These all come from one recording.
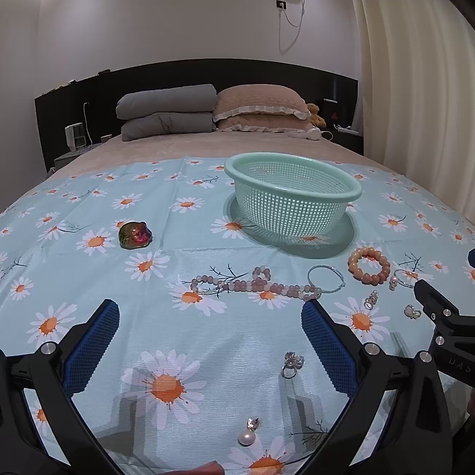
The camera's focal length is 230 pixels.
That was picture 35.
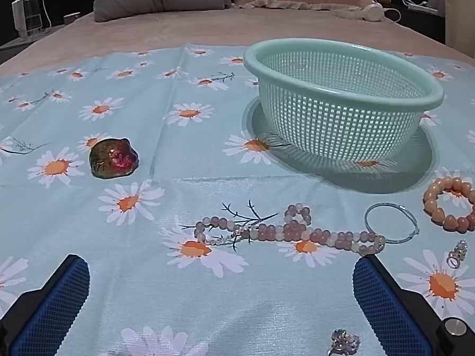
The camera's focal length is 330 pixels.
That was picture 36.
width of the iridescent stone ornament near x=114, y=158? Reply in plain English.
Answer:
Best guess: 4.6 cm.
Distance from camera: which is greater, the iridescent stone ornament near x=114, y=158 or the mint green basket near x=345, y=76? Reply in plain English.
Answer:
The mint green basket is further away.
